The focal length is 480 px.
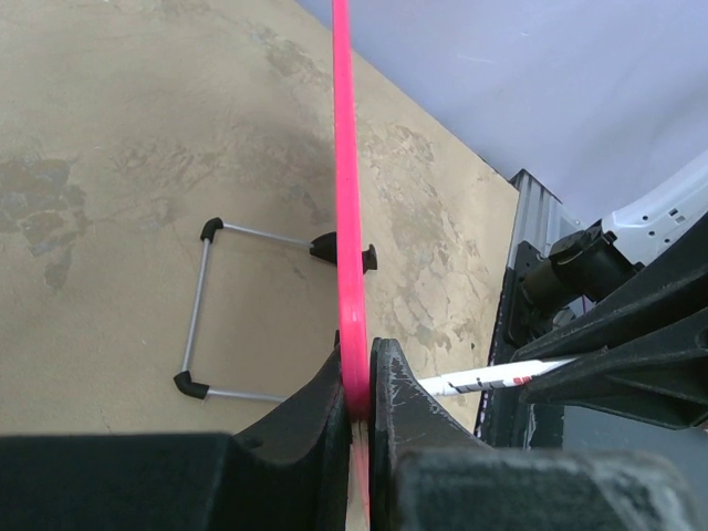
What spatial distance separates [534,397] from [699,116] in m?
0.69

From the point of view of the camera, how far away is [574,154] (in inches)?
30.51

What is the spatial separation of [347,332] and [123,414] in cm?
26.7

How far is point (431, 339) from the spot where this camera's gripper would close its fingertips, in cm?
37.1

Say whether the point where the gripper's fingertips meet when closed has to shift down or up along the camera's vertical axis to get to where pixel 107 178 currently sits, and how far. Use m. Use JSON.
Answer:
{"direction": "up", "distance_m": 0.097}

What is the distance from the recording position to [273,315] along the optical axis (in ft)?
1.38

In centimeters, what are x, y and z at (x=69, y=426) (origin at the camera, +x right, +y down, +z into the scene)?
(-17.2, 9.8, 30.3)

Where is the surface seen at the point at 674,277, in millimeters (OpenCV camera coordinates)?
(134, 5, 186)

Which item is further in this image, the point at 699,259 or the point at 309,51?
the point at 309,51

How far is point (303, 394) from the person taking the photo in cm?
9.8

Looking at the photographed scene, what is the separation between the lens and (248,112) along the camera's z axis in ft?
1.78

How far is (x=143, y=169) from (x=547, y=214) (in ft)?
2.07

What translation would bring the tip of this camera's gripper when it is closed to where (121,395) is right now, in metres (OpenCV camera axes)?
(-0.159, 0.060, 0.178)

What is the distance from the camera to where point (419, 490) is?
32 mm

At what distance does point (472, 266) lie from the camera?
2.007 feet

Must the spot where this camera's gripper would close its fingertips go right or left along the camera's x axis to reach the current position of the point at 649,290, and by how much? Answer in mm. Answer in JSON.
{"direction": "right", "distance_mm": 121}

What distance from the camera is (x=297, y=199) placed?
0.51 metres

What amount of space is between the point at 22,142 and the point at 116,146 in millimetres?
65

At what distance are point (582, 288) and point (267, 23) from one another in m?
0.54

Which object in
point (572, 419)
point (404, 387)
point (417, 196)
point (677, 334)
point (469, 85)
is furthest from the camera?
point (469, 85)

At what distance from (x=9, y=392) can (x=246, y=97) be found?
37.7 centimetres

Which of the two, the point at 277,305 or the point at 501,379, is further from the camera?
the point at 277,305

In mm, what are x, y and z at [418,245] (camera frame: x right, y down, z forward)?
(80, -25, 576)

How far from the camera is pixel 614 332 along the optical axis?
7.98 inches

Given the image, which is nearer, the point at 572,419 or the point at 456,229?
the point at 572,419

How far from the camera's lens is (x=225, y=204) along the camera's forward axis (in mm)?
457

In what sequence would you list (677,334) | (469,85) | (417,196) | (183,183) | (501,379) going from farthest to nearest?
(469,85)
(417,196)
(183,183)
(501,379)
(677,334)
